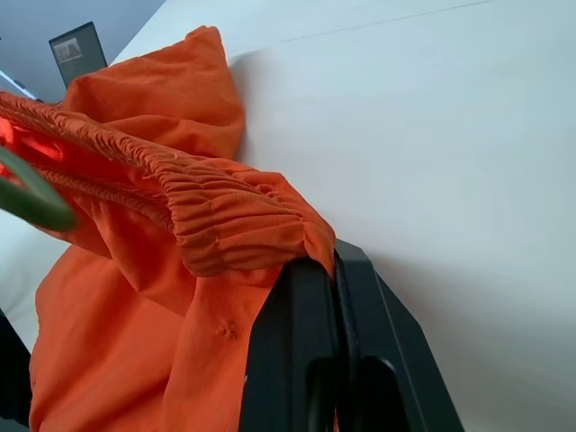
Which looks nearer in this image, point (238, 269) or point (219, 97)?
point (238, 269)

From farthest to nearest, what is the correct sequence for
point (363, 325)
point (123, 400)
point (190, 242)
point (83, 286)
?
1. point (83, 286)
2. point (123, 400)
3. point (190, 242)
4. point (363, 325)

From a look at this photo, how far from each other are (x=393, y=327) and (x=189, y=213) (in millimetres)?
52

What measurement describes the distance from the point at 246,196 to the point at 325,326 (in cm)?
4.0

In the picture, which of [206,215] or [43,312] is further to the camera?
[43,312]

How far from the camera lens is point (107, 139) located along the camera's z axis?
11.2cm

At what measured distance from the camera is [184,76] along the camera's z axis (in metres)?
0.28

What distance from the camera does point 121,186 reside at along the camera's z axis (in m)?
0.15

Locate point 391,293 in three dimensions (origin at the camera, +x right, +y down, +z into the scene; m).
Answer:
(0.021, 0.015, 0.068)

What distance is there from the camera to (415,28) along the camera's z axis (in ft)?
0.89

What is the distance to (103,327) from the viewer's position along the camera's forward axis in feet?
0.67

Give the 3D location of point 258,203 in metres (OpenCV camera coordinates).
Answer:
(-0.006, -0.003, 0.086)

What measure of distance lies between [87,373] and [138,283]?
80 mm

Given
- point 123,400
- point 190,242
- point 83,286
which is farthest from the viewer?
point 83,286

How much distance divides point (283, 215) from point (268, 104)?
0.798 feet

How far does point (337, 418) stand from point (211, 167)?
0.227 ft

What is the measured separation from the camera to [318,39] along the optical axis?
0.33 metres

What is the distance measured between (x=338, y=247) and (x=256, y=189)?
32 mm

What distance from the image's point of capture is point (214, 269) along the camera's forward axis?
8.7cm

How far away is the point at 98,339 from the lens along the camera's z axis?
20.0 cm

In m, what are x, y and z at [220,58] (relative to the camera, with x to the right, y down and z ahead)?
(-0.055, -0.137, 0.303)

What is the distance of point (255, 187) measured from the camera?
0.10 meters
